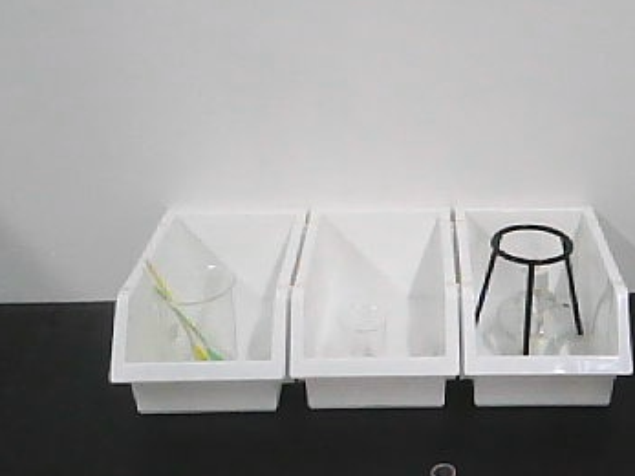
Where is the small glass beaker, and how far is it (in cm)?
(361, 326), 95.7 cm
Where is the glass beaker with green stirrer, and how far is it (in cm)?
(204, 299), 100.4 cm
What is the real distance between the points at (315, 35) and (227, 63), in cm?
9.5
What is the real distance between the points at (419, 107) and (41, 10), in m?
0.396
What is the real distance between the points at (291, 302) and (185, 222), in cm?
22.5
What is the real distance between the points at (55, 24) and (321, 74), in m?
0.272
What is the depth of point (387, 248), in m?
1.007
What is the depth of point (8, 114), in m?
0.953
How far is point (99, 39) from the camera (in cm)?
92.0
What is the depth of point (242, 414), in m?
0.844
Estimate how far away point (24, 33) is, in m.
0.917
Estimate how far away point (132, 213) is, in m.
0.996
